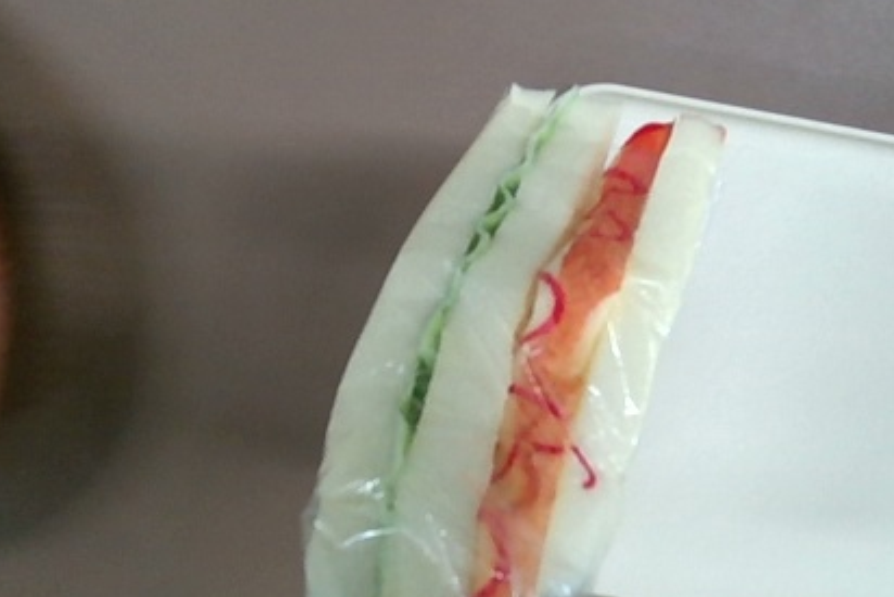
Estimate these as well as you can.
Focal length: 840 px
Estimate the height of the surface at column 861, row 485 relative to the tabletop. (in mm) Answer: approx. 0 millimetres
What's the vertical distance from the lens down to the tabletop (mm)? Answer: approx. 372 millimetres
